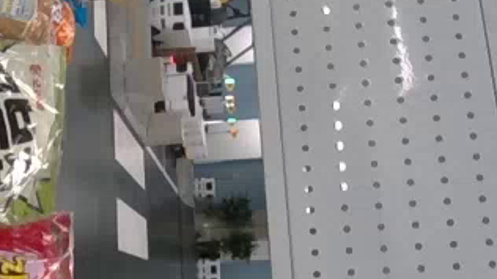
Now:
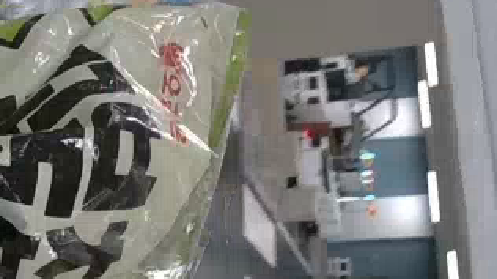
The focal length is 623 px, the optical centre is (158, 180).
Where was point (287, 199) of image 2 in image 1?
[154, 123]
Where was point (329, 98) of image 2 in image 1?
[194, 24]
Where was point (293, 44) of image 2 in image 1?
out of view
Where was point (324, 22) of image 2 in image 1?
out of view
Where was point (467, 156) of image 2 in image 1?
[261, 88]
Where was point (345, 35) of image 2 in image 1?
out of view
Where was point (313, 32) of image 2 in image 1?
out of view
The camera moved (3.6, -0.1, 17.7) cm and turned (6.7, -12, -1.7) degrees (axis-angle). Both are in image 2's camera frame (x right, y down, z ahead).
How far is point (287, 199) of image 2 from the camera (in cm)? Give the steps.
In image 1: (154, 123)
Lens distortion: small
Without the rotation = (154, 123) rotated by (-6.7, 12, 1.7) degrees = (287, 198)
Shift in y = 198 - 199 = -1 px, too small to triangulate
Depth ≈ 696.5 cm
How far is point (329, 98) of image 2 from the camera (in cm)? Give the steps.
In image 1: (194, 24)
Lens distortion: small
Without the rotation = (194, 24) rotated by (-6.7, 12, 1.7) degrees = (330, 99)
Shift in x = 330 - 329 = 1 px, too small to triangulate
Depth ≈ 726.2 cm
